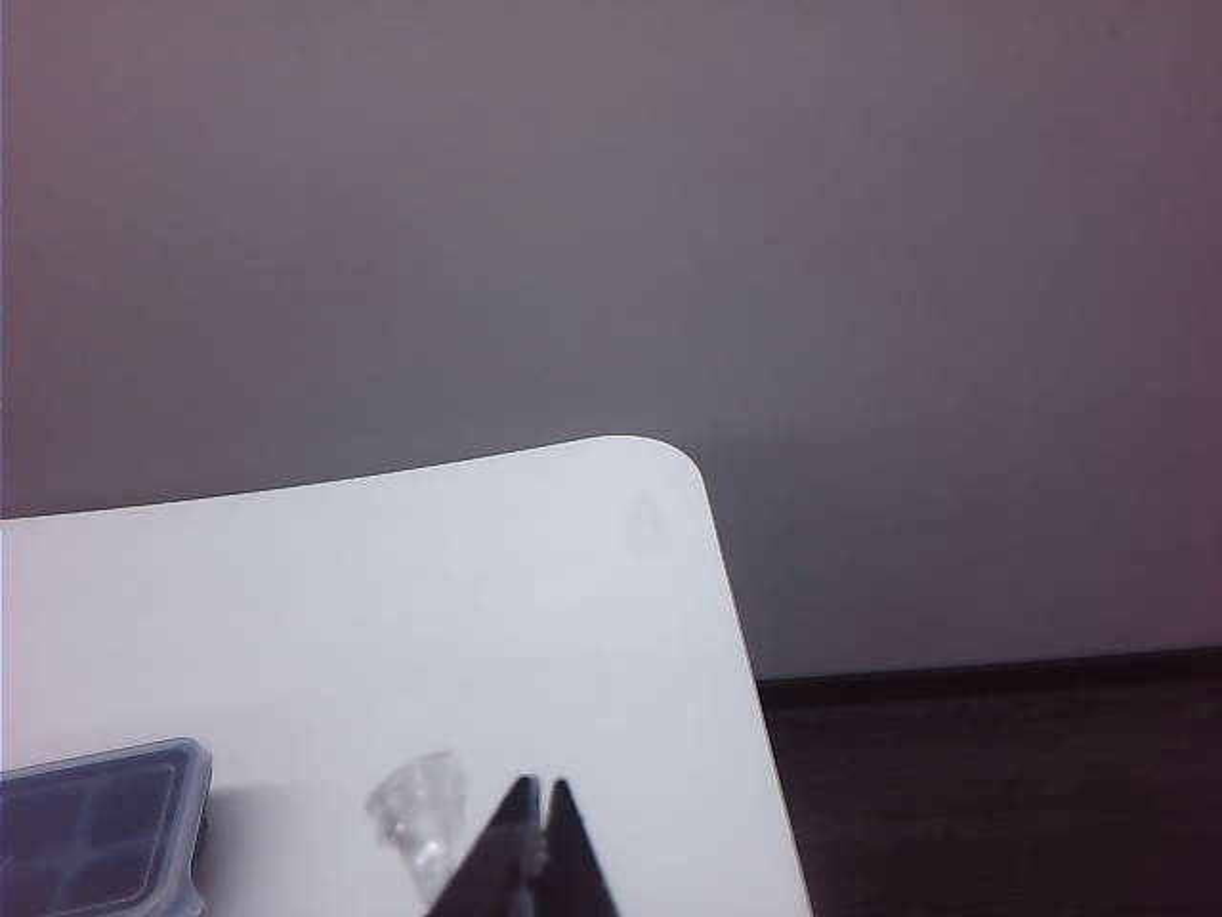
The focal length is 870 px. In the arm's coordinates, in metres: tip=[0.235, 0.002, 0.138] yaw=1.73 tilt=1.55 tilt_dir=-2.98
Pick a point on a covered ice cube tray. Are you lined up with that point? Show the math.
Covered ice cube tray: pixel (84, 828)
Where the gripper would land, going straight down: below the image
Error right in the image: about -0.184 m
Error up in the image: about 0.111 m
Image right, in the arm's axes = (cos(yaw), sin(yaw)) = (cos(1.73), sin(1.73)) = (-0.159, 0.987)
Image up, in the arm's axes = (-sin(yaw), cos(yaw)) = (-0.987, -0.159)
Move = error right * image right + error up * image up = -0.184 * (-0.159, 0.987) + 0.111 * (-0.987, -0.159) = (-0.080, -0.199) m
Goal = tip + move = (0.235, 0.002) + (-0.080, -0.199) = (0.155, -0.197) m
Distance to move = sqrt((-0.080)^2 + (-0.199)^2) = 0.214 m
Lined up (within 0.02 m)? 0.214 >= 0.02, so no
